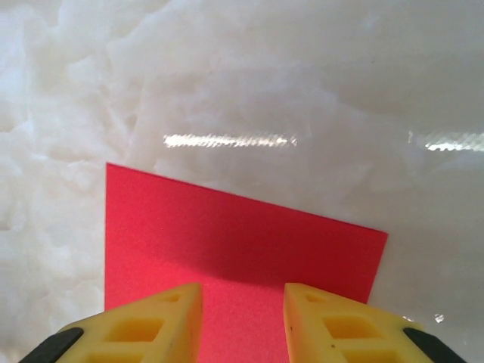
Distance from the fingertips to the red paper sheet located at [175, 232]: 3 centimeters.
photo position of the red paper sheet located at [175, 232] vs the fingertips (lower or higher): Higher.
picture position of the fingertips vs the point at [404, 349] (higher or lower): Higher.
